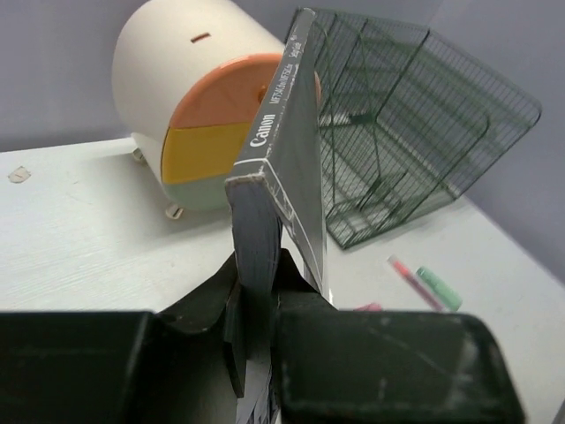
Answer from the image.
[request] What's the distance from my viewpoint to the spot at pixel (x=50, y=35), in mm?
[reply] 431
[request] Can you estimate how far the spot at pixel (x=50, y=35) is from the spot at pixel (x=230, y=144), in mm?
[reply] 268
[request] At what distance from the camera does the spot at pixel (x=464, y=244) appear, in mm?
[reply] 699
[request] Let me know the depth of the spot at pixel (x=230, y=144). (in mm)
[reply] 423
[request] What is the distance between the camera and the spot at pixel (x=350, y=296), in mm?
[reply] 517
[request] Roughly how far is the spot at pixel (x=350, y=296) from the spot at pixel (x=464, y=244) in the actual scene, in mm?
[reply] 334
